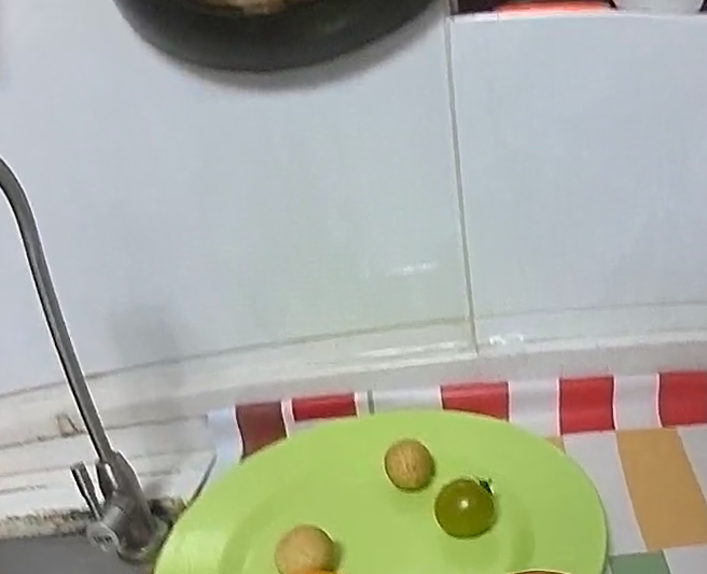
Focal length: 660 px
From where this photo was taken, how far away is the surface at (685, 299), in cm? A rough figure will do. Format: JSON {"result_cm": 38}
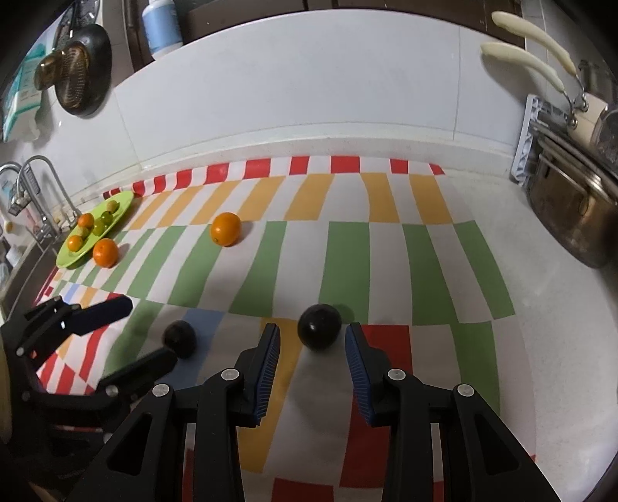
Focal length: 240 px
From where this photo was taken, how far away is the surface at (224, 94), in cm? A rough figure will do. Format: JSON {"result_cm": 28}
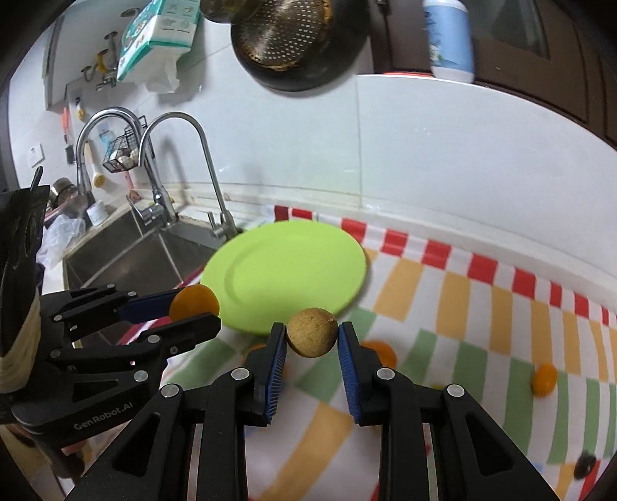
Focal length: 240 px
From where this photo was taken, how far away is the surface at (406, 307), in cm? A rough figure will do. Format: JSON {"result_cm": 25}
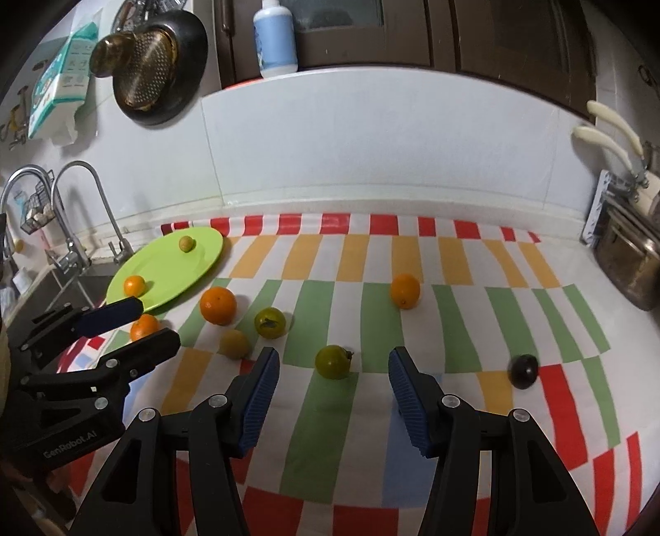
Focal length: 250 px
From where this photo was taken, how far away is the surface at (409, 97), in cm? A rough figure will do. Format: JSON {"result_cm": 27}
